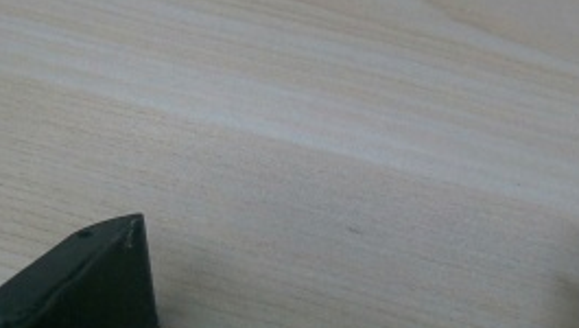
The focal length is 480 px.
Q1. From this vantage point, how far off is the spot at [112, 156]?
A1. 4.8 inches.

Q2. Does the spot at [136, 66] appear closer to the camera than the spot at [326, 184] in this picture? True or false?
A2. False.

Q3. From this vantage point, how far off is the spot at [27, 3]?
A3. 6.0 inches.

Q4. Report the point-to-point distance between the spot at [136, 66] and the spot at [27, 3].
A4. 1.8 inches.

